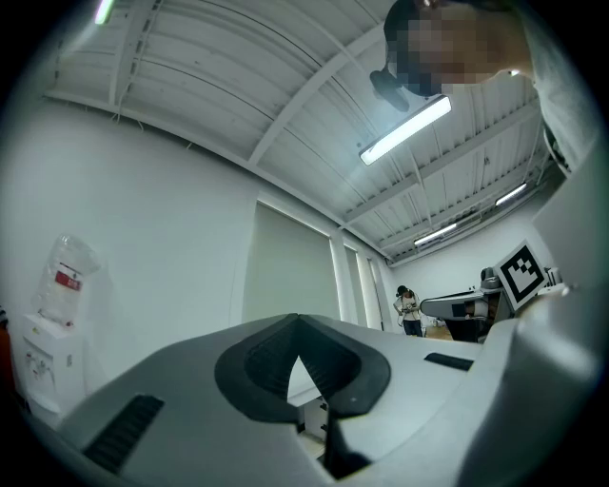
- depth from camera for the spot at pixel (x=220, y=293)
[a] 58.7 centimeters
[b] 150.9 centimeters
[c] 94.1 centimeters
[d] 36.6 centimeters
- c
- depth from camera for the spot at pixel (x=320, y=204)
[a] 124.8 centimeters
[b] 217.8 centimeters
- b
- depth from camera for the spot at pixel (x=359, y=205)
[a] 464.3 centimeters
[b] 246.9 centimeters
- b
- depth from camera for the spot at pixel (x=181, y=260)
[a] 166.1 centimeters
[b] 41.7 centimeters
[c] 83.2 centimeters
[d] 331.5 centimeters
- c
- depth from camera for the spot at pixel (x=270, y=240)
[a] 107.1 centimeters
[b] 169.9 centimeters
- b
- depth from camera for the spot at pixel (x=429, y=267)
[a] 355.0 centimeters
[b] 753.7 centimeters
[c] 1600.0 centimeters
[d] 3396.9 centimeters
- a
